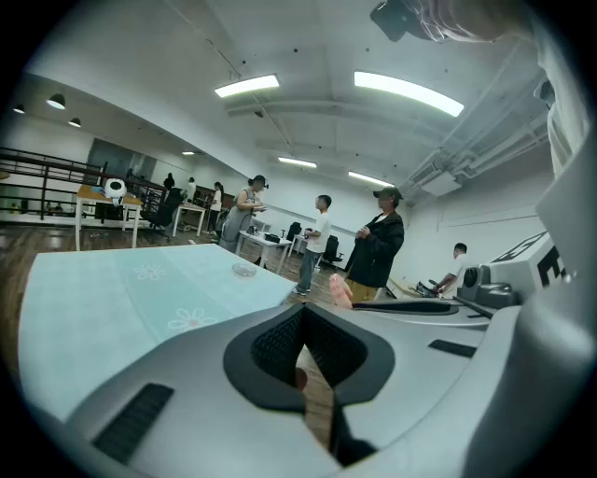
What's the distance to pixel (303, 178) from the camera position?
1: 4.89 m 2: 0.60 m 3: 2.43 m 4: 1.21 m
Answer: 1: 4.89 m
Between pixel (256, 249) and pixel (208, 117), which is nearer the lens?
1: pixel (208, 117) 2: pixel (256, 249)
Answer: 1: pixel (208, 117)
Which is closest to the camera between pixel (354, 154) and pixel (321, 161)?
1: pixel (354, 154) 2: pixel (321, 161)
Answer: 1: pixel (354, 154)
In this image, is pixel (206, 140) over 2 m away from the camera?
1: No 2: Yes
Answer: 2: Yes
